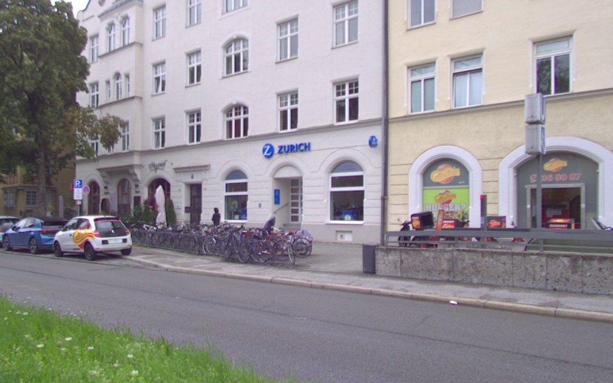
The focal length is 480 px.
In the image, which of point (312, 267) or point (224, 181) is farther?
point (224, 181)

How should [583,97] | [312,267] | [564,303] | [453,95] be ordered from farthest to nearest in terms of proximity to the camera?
[453,95] → [583,97] → [312,267] → [564,303]

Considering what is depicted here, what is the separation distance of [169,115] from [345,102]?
12387 millimetres

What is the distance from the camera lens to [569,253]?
962 cm

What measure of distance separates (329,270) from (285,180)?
1259 cm

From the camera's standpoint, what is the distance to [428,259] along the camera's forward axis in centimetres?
1109

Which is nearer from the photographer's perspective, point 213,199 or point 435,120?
point 435,120

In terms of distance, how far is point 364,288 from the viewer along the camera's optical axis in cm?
1027

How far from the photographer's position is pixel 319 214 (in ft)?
74.5

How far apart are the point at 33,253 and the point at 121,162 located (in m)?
13.2

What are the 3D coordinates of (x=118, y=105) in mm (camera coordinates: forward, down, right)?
(31732, -5732, -12827)

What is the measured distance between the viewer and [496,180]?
60.5ft

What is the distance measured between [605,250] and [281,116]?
685 inches

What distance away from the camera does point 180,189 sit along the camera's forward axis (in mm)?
28430

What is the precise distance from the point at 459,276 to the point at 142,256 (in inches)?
467

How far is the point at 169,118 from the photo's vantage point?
29.3 meters

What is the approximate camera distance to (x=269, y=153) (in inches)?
963

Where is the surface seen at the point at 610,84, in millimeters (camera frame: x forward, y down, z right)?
(16691, -3308, 9640)

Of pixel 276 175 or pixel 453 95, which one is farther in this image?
pixel 276 175

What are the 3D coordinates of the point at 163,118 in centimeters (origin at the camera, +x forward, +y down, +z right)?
(2975, -449, -905)

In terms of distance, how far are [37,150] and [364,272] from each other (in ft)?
67.3

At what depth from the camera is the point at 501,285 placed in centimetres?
1023

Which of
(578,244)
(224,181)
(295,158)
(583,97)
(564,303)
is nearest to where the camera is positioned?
(564,303)
